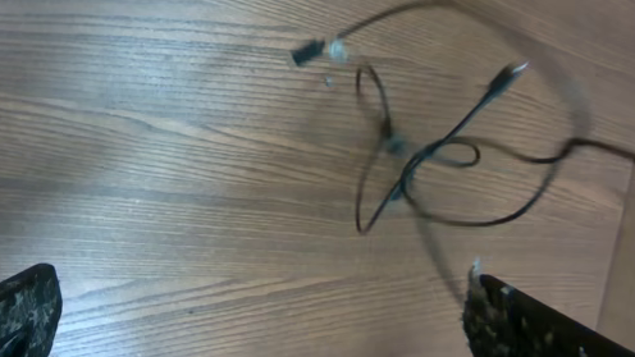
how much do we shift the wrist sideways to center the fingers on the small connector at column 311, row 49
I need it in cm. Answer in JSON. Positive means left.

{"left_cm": -4.7}

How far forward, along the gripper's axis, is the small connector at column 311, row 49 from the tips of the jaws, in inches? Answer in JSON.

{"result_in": 15.5}

